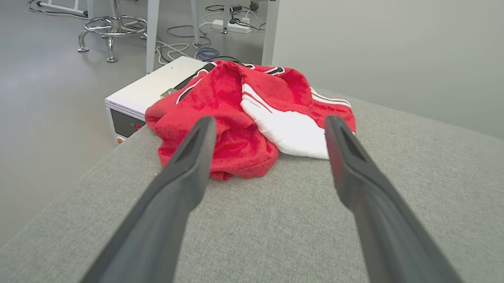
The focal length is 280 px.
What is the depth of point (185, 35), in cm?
158.1
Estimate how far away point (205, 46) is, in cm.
147.9
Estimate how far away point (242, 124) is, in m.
0.30
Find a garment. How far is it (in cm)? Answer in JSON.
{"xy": [229, 85], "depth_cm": 32.7}
